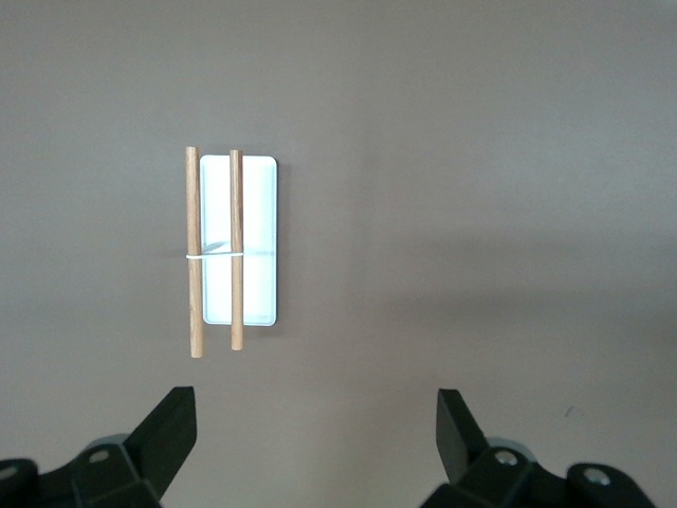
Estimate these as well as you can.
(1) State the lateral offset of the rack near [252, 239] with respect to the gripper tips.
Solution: 11.8 centimetres left
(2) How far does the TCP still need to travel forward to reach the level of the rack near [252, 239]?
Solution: approx. 42.7 centimetres
